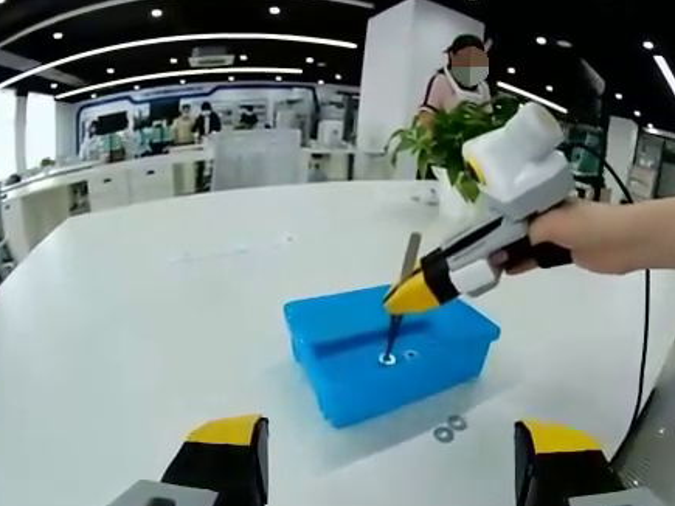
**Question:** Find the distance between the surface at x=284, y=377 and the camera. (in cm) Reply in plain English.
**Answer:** The camera sees the surface at x=284, y=377 at a depth of 28.8 cm.

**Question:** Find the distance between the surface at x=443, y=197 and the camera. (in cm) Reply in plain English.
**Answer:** The camera sees the surface at x=443, y=197 at a depth of 84.4 cm.

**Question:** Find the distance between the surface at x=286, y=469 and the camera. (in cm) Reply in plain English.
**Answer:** The camera sees the surface at x=286, y=469 at a depth of 19.5 cm.

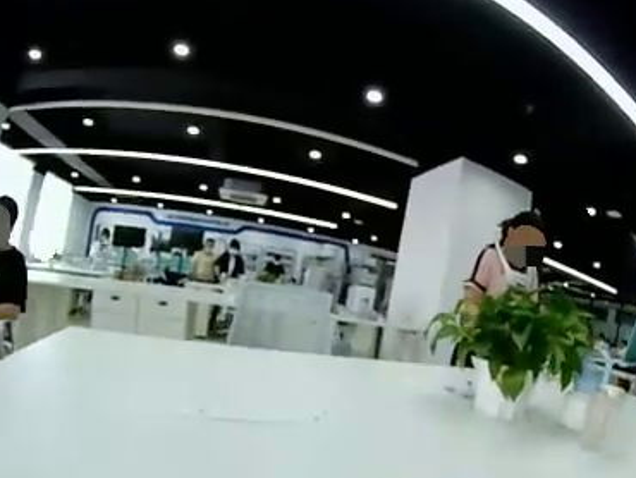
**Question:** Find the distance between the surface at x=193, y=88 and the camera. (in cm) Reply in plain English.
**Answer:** The camera sees the surface at x=193, y=88 at a depth of 314.5 cm.

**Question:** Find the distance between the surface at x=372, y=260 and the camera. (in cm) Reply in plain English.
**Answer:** The camera sees the surface at x=372, y=260 at a depth of 520.8 cm.

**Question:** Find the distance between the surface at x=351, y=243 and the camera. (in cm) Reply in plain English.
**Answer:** The camera sees the surface at x=351, y=243 at a depth of 533.1 cm.

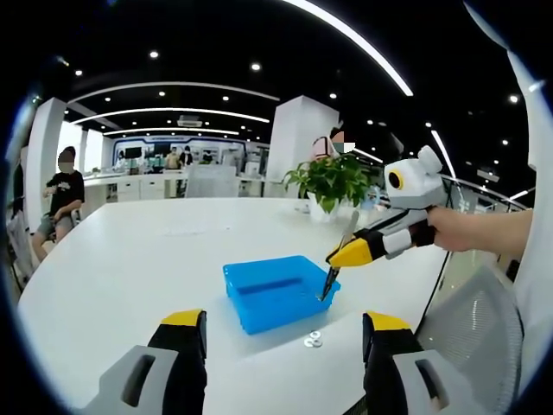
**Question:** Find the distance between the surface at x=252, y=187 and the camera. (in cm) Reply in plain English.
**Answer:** The camera sees the surface at x=252, y=187 at a depth of 373.2 cm.

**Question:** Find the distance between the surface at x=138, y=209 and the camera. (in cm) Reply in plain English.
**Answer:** The camera sees the surface at x=138, y=209 at a depth of 66.3 cm.

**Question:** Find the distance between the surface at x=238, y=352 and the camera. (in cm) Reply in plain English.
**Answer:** The camera sees the surface at x=238, y=352 at a depth of 19.1 cm.

